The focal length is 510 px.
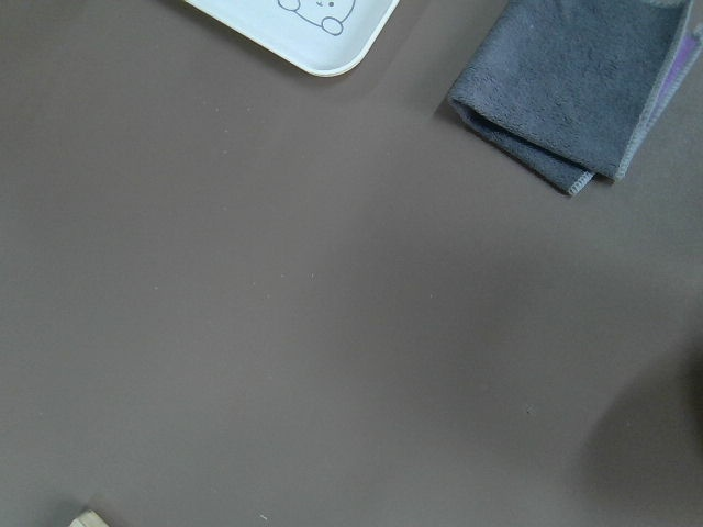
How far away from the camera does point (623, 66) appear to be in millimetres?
338

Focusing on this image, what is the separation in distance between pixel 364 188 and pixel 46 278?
275 mm

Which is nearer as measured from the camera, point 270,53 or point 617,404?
point 617,404

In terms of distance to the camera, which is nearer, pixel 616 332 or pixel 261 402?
pixel 616 332

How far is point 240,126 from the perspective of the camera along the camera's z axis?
0.398 metres

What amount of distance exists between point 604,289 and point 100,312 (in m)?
0.379

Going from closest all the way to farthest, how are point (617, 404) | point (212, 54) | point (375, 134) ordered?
point (617, 404)
point (375, 134)
point (212, 54)

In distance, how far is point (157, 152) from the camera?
1.344 feet

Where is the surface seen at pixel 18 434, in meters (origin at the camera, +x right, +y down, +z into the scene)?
(-0.276, 0.142, 0.417)

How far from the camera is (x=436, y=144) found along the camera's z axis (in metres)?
0.368

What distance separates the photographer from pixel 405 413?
1.178 ft

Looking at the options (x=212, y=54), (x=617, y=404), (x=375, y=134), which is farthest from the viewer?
(x=212, y=54)

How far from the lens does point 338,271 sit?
37.5 cm

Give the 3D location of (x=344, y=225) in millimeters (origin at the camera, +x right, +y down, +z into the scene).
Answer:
(-6, -27, 376)

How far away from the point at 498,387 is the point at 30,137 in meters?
0.431

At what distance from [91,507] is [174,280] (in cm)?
19.2

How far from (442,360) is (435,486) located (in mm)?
87

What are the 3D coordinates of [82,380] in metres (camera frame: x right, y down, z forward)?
(-0.217, 0.096, 0.409)

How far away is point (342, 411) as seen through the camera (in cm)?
36.8

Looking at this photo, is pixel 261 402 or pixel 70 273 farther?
pixel 70 273

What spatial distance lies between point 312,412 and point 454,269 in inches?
5.75

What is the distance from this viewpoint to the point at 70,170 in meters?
0.424

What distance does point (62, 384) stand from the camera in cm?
41.2
